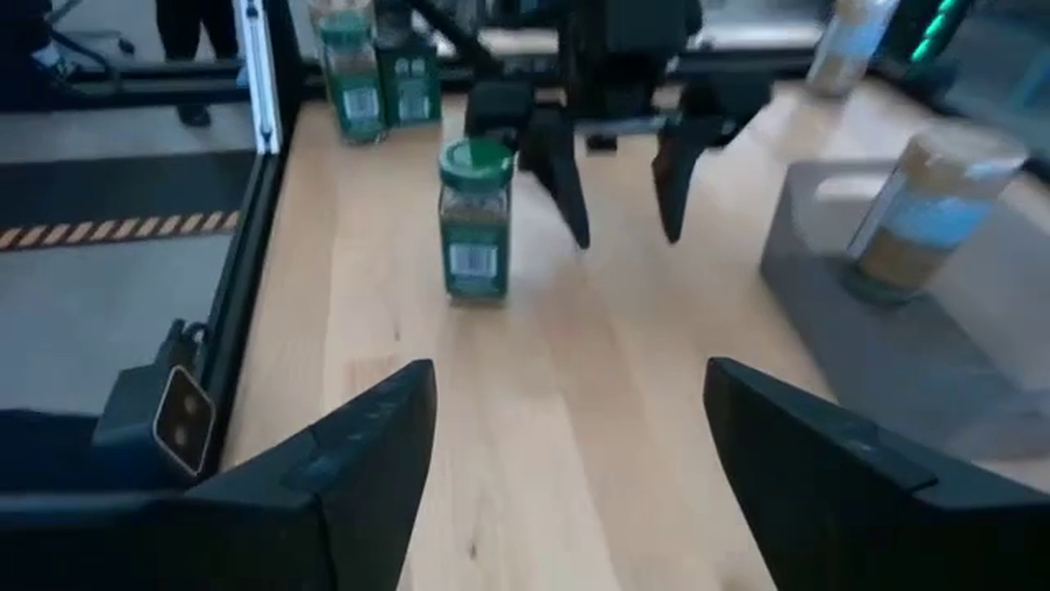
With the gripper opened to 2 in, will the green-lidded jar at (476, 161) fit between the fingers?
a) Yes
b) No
a

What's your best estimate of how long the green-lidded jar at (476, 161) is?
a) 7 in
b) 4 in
b

